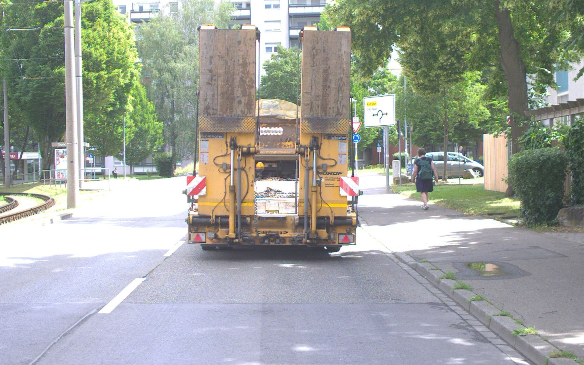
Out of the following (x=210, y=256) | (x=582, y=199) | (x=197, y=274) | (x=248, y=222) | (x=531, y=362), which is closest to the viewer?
(x=531, y=362)

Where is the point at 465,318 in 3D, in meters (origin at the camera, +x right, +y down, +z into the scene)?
(1.74, 1.38, 10.36)

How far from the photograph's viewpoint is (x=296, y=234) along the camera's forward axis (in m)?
15.3

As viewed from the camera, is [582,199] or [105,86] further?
[105,86]

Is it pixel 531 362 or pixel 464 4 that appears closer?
pixel 531 362

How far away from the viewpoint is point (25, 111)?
7088cm

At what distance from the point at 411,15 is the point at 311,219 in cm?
1321

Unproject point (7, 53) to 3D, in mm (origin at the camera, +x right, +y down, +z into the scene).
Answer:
(-20132, -8833, 74141)

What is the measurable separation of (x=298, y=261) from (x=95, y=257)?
3.21m

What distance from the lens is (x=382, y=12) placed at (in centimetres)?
2667

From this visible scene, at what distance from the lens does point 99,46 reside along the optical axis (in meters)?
62.0

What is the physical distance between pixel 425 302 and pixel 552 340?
2948mm

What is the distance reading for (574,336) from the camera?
8592 millimetres

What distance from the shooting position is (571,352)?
7.93m

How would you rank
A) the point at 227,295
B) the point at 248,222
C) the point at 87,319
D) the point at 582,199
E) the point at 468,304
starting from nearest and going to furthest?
1. the point at 87,319
2. the point at 468,304
3. the point at 227,295
4. the point at 248,222
5. the point at 582,199

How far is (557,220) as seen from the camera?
1983 centimetres

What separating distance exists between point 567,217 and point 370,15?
9.09 m

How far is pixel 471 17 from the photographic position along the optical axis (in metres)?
26.1

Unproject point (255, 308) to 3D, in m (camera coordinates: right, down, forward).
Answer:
(-0.37, 1.34, 10.89)

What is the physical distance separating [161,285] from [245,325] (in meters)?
3.27

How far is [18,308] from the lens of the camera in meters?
10.8

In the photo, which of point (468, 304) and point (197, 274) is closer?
point (468, 304)

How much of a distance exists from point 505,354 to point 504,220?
1454cm
